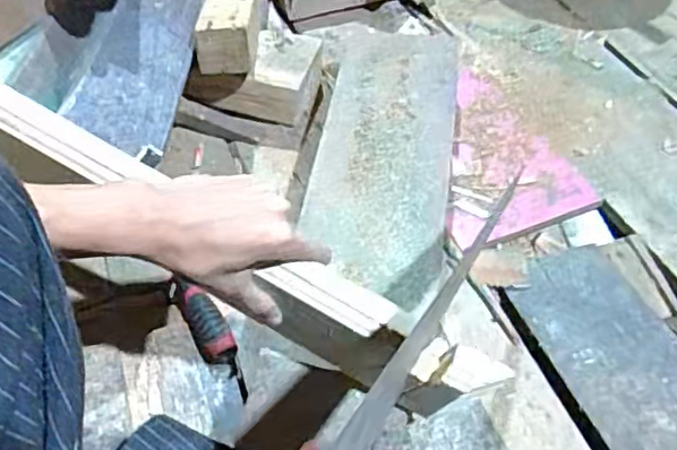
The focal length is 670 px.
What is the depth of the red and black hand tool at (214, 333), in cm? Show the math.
Opposite edges: (179, 278), (243, 404)
Actual span parallel to the image plane: about 14.5 cm
Apparent span = sqrt((243 - 179)^2 + (404 - 278)^2) = 141 px
Depth = focal length * actual span / apparent span = 670 * 14.5 / 141 = 68.9 cm
